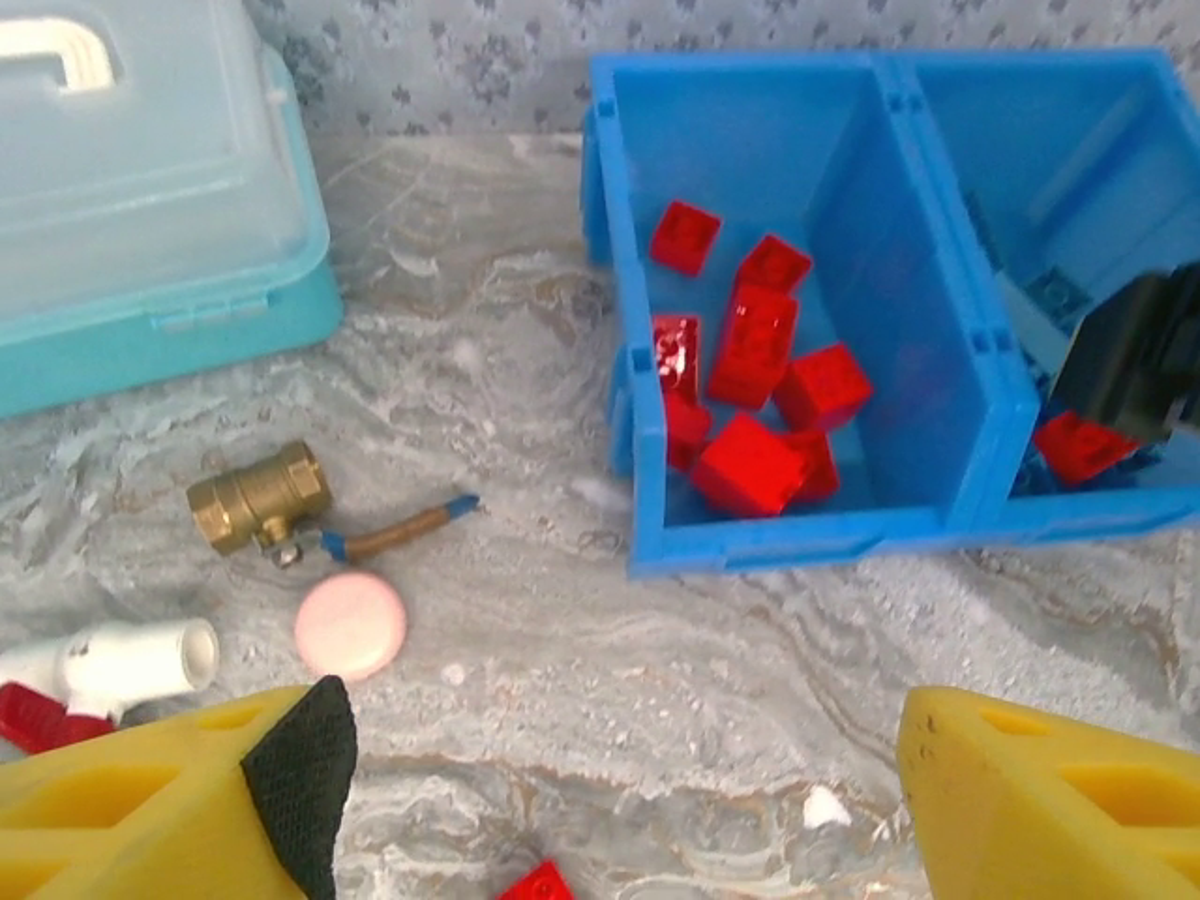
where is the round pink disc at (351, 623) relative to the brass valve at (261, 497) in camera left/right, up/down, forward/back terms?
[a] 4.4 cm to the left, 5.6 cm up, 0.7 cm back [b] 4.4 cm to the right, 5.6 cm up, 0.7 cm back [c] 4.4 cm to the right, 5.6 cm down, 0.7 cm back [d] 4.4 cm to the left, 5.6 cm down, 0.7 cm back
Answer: c
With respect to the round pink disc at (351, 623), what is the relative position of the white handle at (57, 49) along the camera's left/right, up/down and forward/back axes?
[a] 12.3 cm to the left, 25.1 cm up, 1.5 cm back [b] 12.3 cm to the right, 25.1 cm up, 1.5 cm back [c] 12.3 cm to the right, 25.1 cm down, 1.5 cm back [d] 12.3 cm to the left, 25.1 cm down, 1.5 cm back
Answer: a
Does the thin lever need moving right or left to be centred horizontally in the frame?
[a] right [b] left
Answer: a
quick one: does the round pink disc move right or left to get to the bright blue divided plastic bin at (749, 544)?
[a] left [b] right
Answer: b
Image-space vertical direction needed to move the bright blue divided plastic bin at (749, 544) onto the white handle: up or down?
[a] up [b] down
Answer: a
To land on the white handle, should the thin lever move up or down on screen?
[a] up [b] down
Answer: a
